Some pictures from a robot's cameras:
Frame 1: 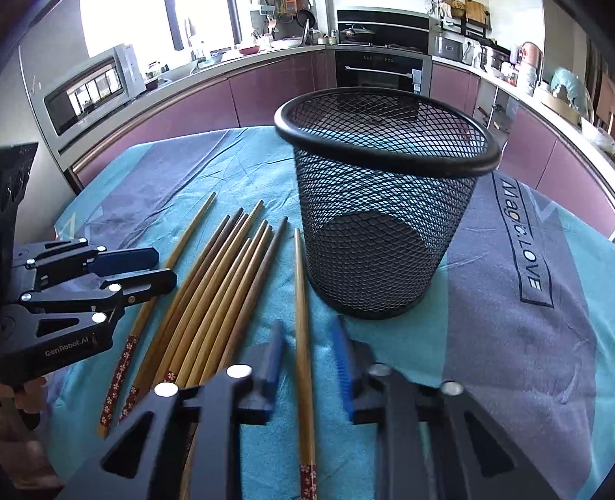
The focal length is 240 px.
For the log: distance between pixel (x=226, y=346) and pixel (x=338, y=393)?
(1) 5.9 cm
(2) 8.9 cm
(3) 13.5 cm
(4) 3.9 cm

1

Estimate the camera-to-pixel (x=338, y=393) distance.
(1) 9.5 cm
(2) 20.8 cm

1

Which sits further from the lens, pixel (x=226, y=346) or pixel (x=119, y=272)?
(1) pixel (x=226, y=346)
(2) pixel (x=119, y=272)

2

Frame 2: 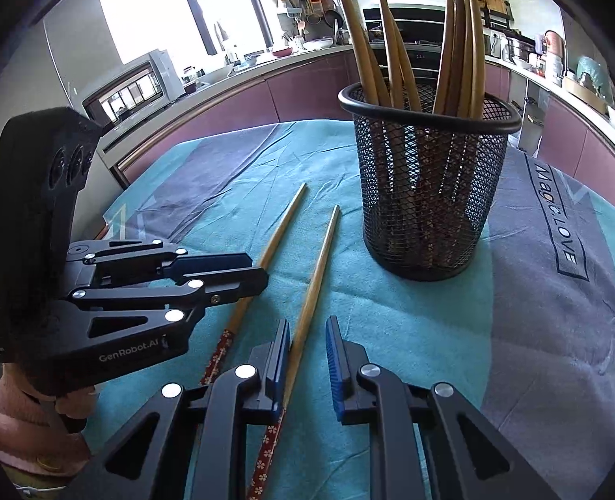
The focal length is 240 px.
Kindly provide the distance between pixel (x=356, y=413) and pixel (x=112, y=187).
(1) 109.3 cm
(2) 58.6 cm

2

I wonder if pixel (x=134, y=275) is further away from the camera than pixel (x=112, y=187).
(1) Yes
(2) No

2

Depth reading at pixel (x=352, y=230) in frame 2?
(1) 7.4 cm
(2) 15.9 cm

2

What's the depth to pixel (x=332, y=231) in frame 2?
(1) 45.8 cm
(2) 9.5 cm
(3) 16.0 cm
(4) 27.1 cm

3

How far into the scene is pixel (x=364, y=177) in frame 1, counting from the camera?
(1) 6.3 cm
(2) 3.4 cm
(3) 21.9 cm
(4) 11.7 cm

1

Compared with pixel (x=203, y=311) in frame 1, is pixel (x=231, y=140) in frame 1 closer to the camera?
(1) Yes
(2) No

2

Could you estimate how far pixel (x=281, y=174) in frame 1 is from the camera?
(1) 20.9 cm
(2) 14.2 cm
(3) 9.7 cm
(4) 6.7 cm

1

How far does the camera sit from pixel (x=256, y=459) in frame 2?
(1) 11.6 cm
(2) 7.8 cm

2

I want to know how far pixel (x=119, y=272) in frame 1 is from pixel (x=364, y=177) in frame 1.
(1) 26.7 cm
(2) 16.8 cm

2

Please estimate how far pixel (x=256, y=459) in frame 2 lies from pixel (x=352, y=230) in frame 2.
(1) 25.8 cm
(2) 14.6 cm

2

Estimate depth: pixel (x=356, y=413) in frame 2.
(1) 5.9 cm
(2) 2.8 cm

1

